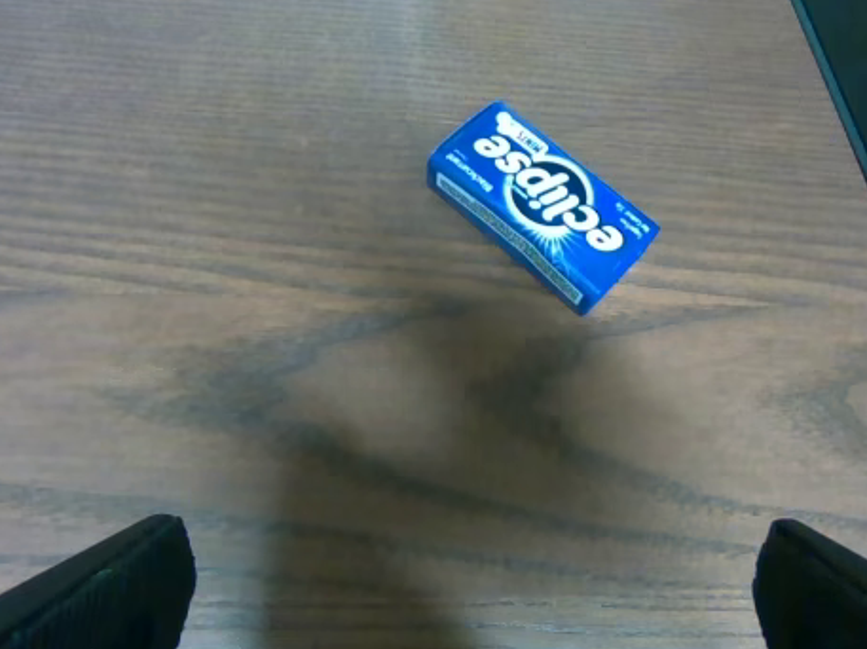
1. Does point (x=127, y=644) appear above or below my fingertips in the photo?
Below.
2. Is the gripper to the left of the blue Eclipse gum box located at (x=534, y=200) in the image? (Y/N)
Y.
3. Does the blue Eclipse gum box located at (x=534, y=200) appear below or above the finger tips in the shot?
Above.
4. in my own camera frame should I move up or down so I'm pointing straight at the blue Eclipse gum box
Up.
